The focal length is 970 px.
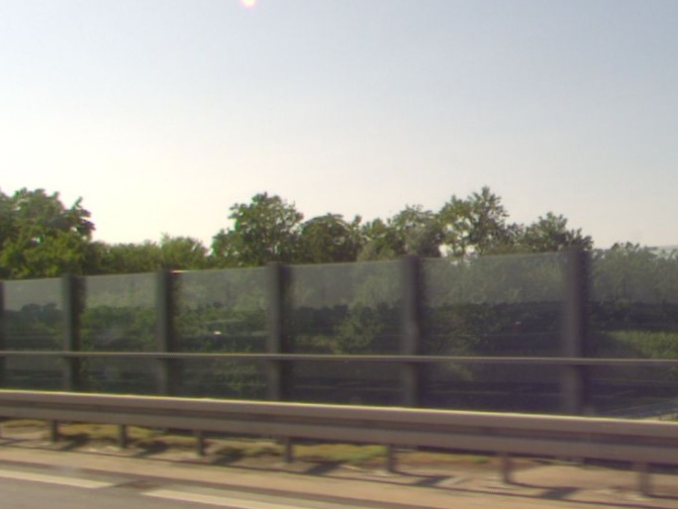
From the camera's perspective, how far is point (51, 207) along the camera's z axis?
84448 mm

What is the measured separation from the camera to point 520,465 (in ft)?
29.5

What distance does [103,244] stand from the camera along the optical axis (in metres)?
77.2

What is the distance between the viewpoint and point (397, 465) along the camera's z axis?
30.5 ft

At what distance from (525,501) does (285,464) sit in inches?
123

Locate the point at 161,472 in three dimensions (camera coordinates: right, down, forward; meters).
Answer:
(-1.71, 2.11, 10.26)

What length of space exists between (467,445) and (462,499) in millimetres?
466

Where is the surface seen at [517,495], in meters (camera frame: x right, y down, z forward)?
(1.48, 1.93, 7.91)

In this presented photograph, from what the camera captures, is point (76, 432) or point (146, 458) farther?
point (76, 432)

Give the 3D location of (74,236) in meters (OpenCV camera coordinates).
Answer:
(-18.18, -1.09, 75.72)

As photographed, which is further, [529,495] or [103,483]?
[103,483]

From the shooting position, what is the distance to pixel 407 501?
801cm

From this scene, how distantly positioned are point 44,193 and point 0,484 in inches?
3116

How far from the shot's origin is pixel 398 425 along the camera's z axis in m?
8.77

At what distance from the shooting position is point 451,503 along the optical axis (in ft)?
25.8

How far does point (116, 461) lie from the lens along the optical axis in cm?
1104

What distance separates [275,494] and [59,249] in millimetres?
61909

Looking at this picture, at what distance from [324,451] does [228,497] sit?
1551mm

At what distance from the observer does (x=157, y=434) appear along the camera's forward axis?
42.3 feet

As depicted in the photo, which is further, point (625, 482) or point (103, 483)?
point (103, 483)

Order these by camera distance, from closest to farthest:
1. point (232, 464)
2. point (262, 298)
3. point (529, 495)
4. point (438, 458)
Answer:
point (529, 495), point (438, 458), point (232, 464), point (262, 298)

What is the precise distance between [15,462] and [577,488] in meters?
6.71

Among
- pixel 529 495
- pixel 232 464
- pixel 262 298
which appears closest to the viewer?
pixel 529 495
